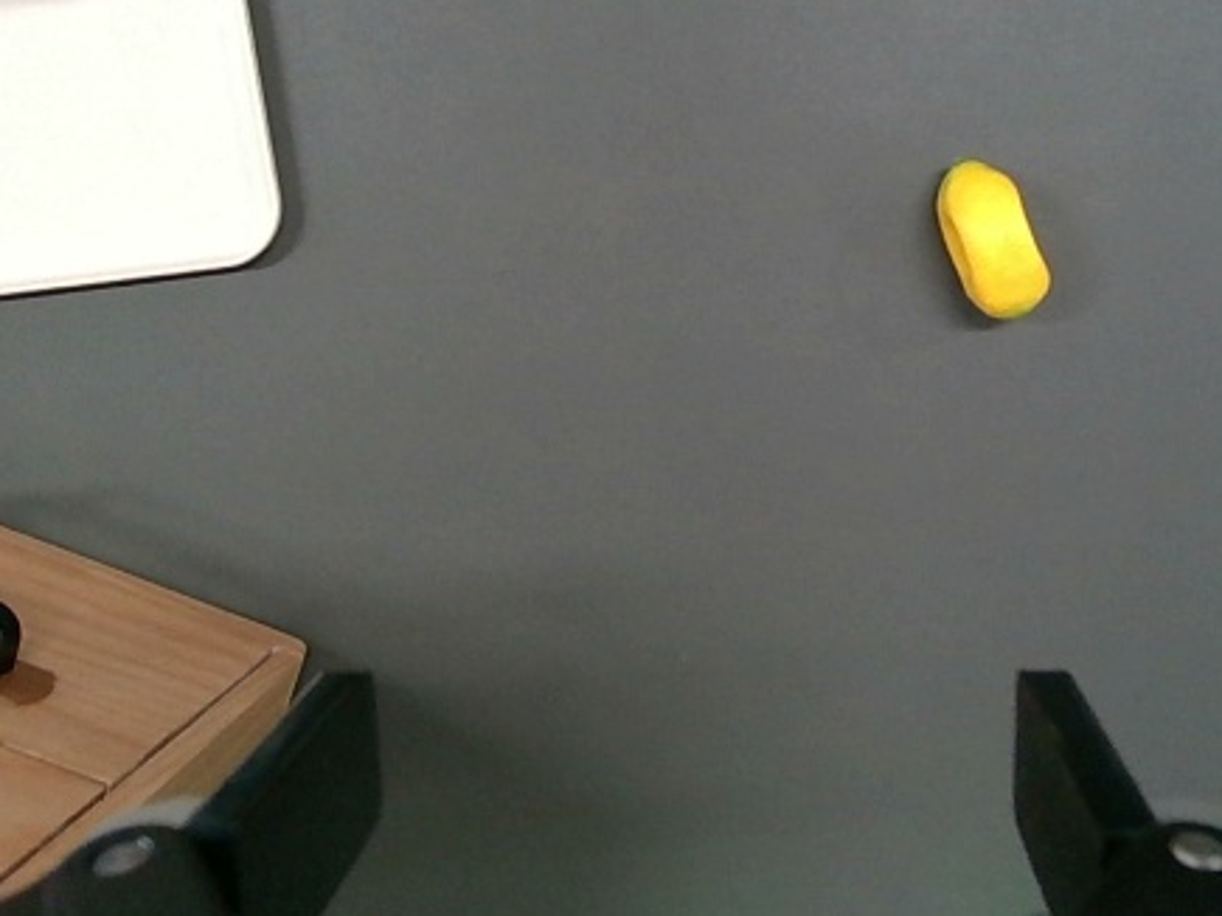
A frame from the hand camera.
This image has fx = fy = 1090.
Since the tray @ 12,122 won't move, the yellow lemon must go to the left in the image to meet it.
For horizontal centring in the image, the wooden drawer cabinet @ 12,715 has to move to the right.
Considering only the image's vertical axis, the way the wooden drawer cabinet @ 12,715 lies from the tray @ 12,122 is down.
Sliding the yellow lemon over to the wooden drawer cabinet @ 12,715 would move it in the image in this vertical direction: down.
